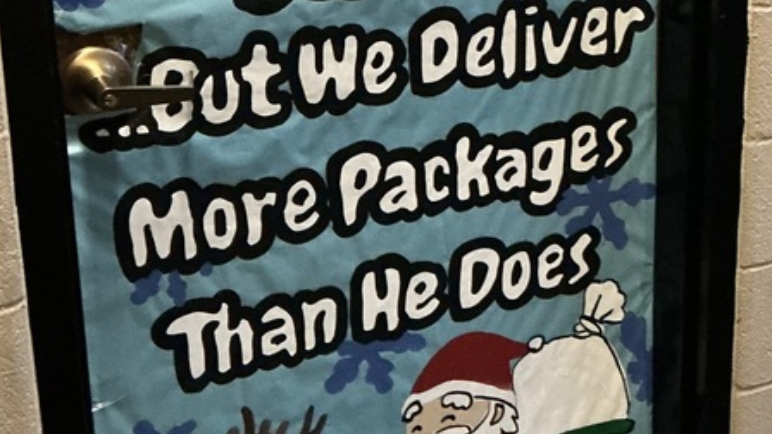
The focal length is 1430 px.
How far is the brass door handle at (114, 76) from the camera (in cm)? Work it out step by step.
Endpoints: (63, 90), (194, 90)
Real span ≈ 15.4 cm
Apparent span = 194 - 63 = 131 px
Distance = focal length * real span / apparent span = 1430 * 15.4 / 131 = 168.1 cm
